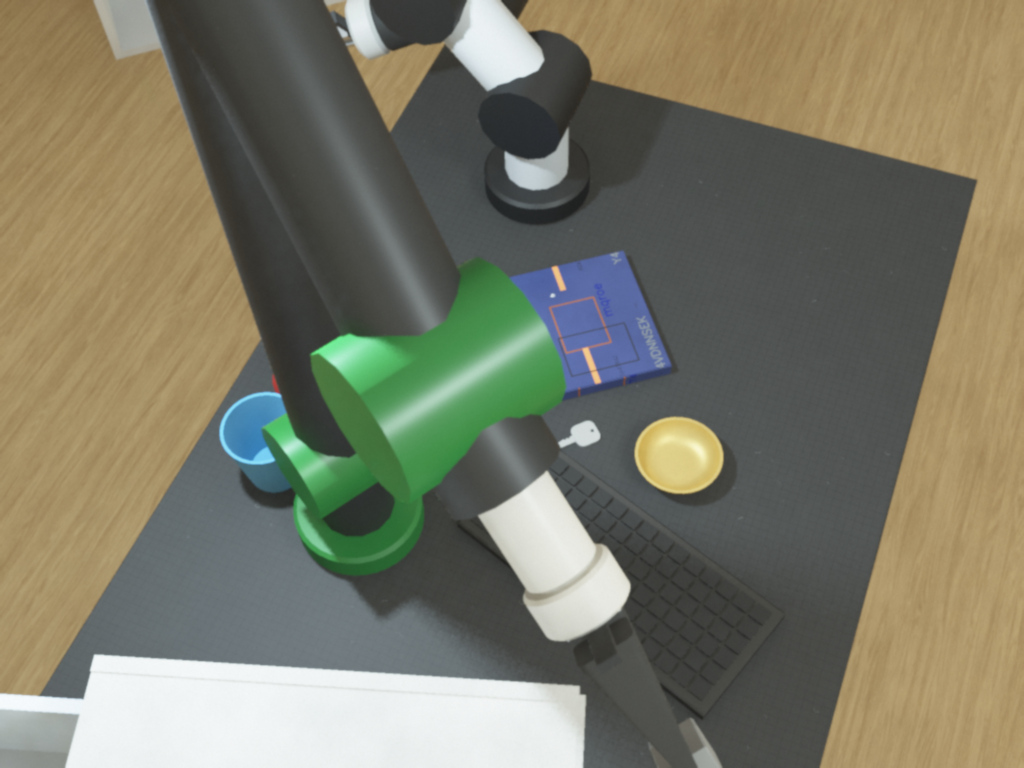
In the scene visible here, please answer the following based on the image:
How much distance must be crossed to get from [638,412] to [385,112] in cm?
150.7

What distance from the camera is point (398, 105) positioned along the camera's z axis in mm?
2642

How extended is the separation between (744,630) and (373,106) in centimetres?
69.0

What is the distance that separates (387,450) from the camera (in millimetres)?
645

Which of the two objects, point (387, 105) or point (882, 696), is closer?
point (882, 696)

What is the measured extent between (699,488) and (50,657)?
1238 mm

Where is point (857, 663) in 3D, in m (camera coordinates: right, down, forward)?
(0.540, 0.437, 1.944)

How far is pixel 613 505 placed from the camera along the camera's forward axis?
123.2cm

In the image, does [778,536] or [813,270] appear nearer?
[778,536]

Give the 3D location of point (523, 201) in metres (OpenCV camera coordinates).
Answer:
(0.013, -0.210, 1.429)

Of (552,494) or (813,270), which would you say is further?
(813,270)

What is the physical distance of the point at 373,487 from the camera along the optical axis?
3.751ft

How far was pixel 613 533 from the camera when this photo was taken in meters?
1.215

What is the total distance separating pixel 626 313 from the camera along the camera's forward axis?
1.363 meters

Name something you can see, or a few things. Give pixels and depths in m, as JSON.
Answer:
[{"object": "key", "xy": [582, 435], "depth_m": 1.294}]

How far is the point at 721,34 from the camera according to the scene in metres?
2.735

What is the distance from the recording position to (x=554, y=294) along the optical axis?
138.0 cm

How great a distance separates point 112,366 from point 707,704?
4.982 ft
